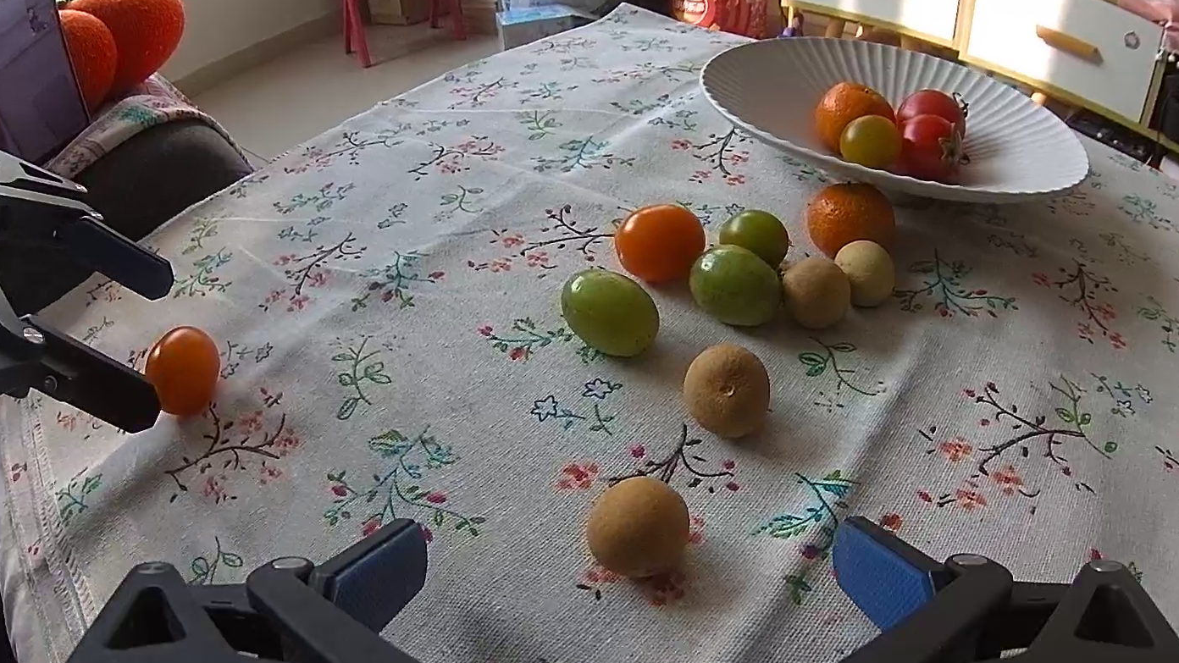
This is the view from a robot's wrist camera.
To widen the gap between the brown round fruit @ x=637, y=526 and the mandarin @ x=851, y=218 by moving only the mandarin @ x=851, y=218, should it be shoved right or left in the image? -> Right.
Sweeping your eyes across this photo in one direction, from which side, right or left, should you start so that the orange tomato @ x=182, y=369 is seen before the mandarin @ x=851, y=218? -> Left.
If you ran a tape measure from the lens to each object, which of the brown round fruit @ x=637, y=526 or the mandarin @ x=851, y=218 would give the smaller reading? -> The brown round fruit.
